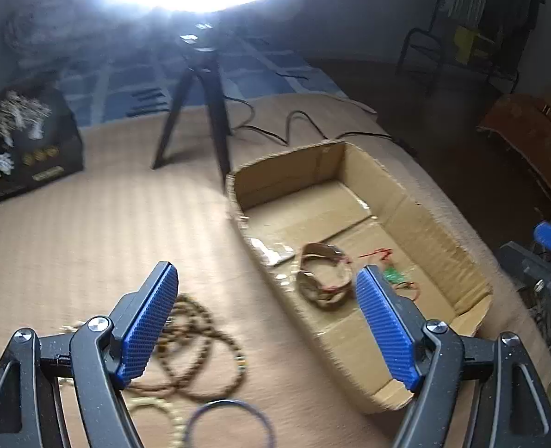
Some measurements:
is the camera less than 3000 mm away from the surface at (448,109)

Yes.

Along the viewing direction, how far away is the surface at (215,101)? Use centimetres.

Roughly 29 cm.

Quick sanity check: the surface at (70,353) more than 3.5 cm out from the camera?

Yes.

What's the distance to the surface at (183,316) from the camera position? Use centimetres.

Roughly 24 cm.

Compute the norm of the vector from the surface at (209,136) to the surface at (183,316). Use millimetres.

Roughly 279 mm.

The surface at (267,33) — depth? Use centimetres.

Roughly 89 cm.

